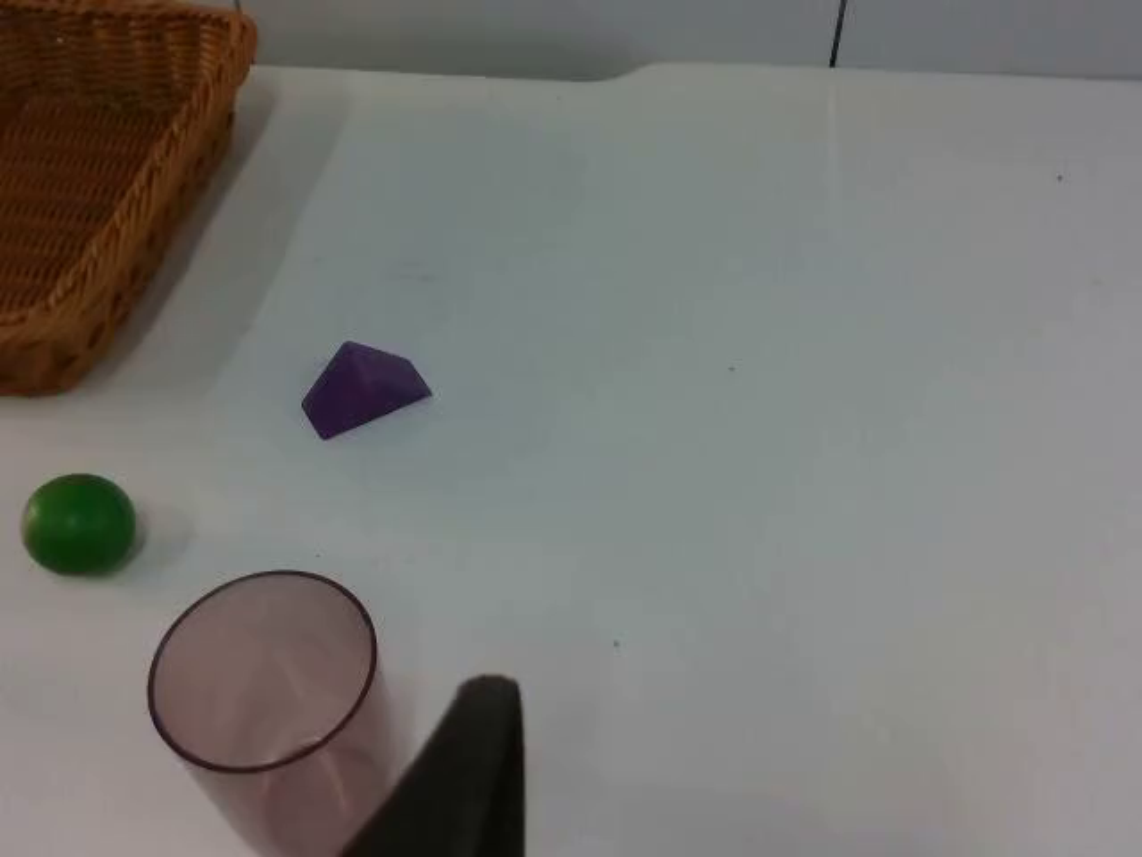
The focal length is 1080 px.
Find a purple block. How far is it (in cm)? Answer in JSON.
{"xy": [366, 386], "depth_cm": 51.2}
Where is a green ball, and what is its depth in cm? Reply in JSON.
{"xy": [81, 522], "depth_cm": 44.7}
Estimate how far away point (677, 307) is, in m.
0.580
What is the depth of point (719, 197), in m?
0.642
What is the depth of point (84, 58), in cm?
68.0
